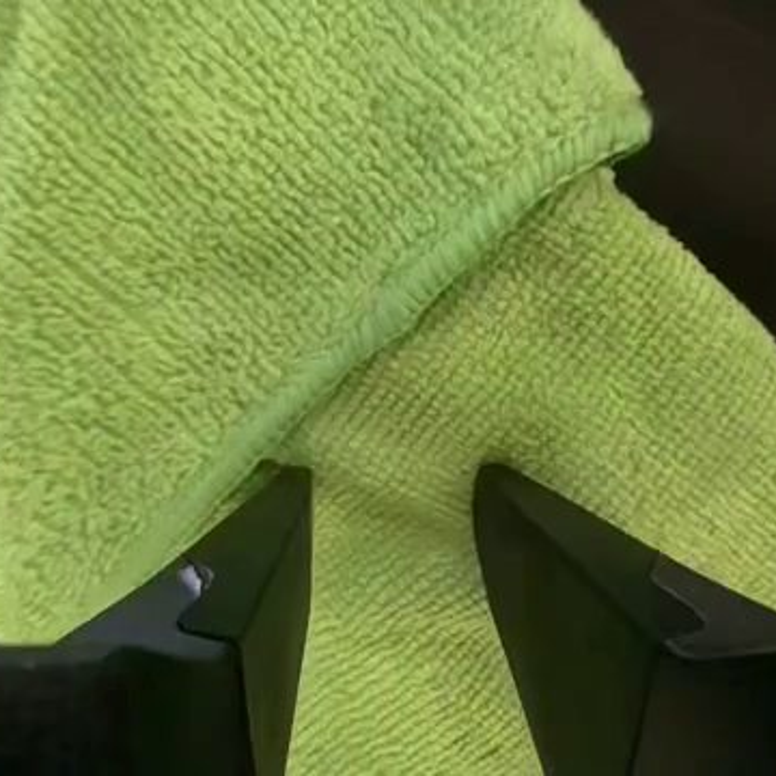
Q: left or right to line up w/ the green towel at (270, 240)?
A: left
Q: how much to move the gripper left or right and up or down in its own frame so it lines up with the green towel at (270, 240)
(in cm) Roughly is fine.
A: left: 2; up: 4
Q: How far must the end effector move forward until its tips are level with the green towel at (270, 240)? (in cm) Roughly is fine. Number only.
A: 1
